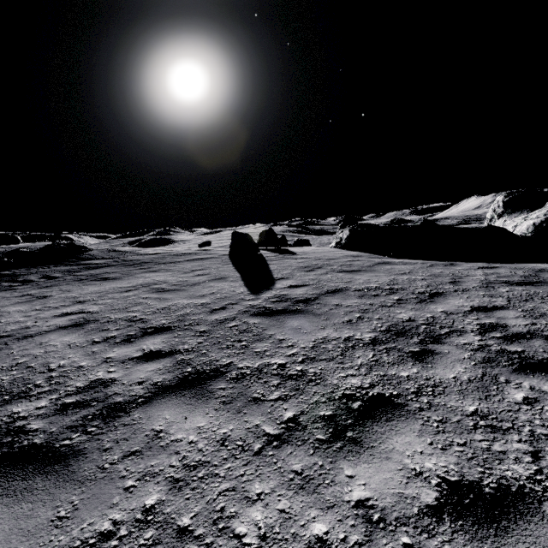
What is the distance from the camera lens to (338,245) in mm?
17422

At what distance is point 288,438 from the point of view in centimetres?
249

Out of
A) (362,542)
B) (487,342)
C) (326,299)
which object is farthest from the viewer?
(326,299)

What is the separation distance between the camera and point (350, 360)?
3.70 metres

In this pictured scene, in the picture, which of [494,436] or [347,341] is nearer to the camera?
[494,436]

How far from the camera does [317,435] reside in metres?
2.50

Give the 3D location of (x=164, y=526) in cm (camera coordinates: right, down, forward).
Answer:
(-74, 171, 186)

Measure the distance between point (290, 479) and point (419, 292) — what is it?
17.3 ft

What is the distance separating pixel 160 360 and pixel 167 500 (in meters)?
2.37

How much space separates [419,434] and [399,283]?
5111mm

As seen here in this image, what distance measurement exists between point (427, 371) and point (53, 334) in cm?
675

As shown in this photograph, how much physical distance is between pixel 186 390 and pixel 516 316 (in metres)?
5.32

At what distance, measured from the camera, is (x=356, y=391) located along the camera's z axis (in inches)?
120

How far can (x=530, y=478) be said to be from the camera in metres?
1.95

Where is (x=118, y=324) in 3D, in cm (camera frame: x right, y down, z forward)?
(-331, 107, 584)

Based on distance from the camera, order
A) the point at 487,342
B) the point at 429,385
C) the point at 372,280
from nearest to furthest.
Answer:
1. the point at 429,385
2. the point at 487,342
3. the point at 372,280

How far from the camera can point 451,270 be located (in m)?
8.14

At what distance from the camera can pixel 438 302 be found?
5.47 m

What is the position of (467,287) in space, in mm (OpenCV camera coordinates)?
(4482, 307, 6332)

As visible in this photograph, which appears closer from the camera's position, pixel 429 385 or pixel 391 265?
pixel 429 385

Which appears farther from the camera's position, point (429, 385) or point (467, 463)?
point (429, 385)

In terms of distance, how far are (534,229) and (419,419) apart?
1933 centimetres

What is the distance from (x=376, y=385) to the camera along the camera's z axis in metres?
3.12
